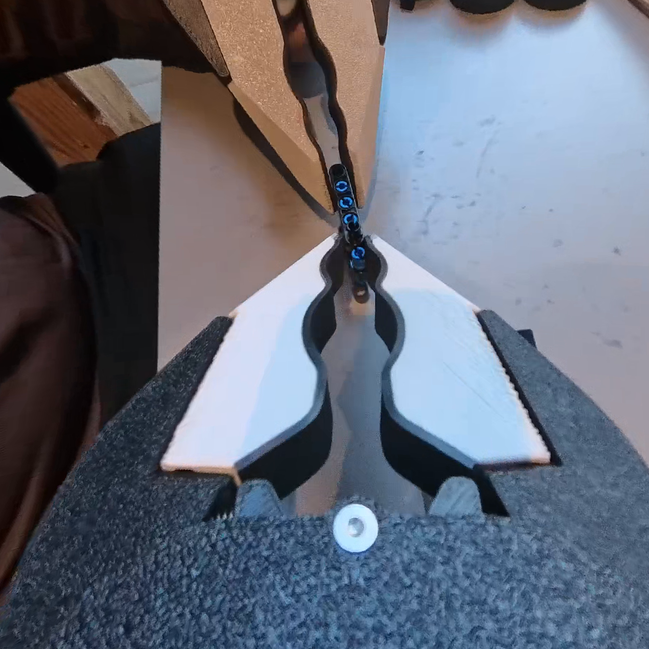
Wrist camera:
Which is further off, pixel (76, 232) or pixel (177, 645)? Pixel (76, 232)
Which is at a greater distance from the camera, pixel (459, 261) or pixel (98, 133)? Pixel (98, 133)
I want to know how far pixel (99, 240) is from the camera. Around 33 cm
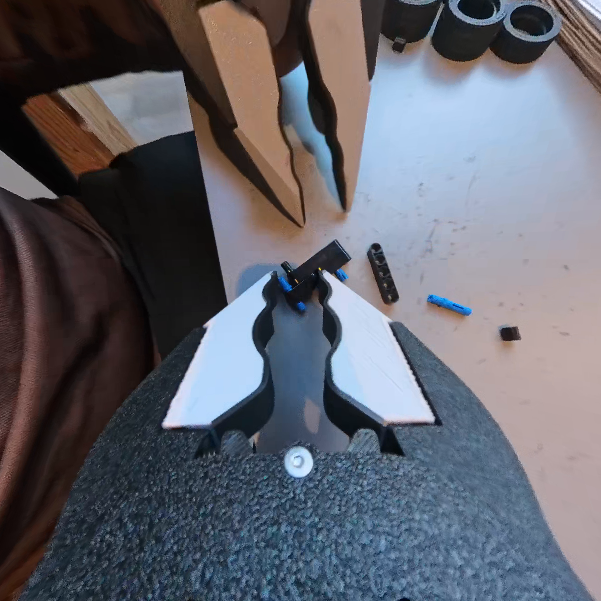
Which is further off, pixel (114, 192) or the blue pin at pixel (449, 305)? Pixel (114, 192)
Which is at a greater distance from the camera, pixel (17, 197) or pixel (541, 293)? Pixel (17, 197)
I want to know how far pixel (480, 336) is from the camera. Around 15 cm
